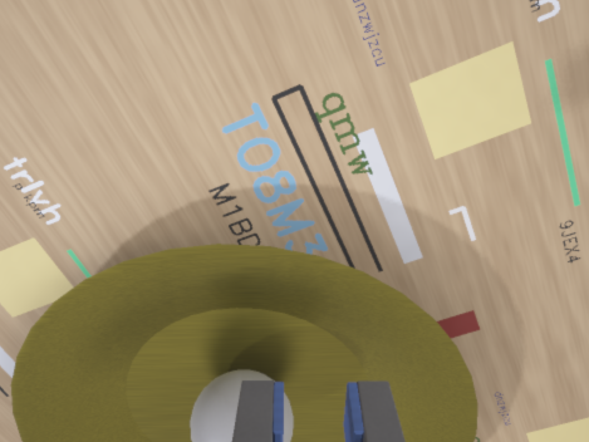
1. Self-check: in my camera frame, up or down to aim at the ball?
Down
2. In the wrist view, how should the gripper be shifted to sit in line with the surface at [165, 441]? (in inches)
Left 2.7 in, then down 4.9 in
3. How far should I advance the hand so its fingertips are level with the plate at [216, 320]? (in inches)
3.4 in
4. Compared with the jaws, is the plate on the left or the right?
Left
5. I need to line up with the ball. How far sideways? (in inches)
Left 1.3 in
